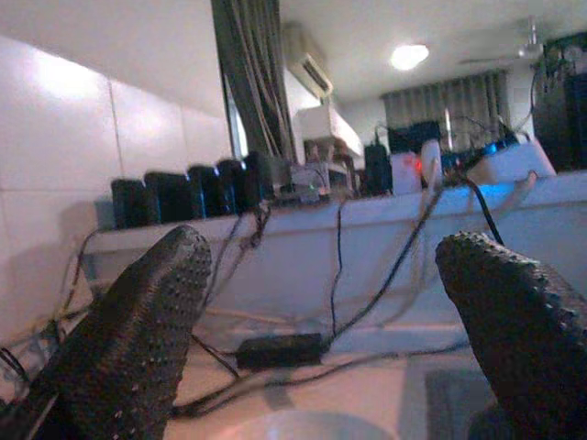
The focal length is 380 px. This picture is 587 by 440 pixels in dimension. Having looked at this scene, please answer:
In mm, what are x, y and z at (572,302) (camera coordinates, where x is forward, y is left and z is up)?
(63, -47, -14)

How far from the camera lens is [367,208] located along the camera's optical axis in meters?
0.544

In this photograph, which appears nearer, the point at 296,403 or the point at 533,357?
the point at 533,357

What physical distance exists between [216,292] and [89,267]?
29.1cm

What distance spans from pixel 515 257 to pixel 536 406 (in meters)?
0.028

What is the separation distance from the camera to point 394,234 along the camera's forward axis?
0.539 metres

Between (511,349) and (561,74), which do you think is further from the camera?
(561,74)

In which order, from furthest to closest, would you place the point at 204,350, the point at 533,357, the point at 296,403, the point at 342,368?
1. the point at 204,350
2. the point at 342,368
3. the point at 296,403
4. the point at 533,357

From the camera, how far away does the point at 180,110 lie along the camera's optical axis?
3.598 ft

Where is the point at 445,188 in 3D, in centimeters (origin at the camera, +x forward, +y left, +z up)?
(51.2, -20.5, 4.4)

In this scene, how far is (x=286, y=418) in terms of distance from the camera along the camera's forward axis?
313 millimetres

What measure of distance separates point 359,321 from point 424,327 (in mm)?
96

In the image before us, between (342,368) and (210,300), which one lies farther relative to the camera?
(210,300)

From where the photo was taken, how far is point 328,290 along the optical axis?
1.899ft

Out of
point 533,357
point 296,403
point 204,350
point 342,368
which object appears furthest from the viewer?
point 204,350

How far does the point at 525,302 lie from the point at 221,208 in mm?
663

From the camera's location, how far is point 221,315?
64.3cm

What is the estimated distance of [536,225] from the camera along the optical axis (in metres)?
0.494

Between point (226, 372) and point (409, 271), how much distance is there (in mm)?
315

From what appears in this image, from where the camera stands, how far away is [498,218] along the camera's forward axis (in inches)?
19.81

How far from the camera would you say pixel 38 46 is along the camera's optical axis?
0.719 metres

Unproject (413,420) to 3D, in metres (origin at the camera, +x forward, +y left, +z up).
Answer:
(0.397, -0.125, -0.216)

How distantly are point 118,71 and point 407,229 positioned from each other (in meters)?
0.788
